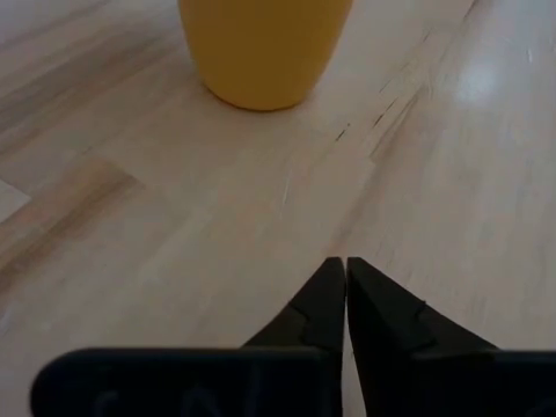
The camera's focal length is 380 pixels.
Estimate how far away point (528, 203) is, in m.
0.172
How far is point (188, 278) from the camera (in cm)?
12.1
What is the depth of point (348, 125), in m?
0.177
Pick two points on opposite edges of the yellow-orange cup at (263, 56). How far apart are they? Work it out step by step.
Real size ≈ 5.9 cm
Opposite edges: (191, 56), (330, 56)
Size in pixels = 330 − 191 = 139 px
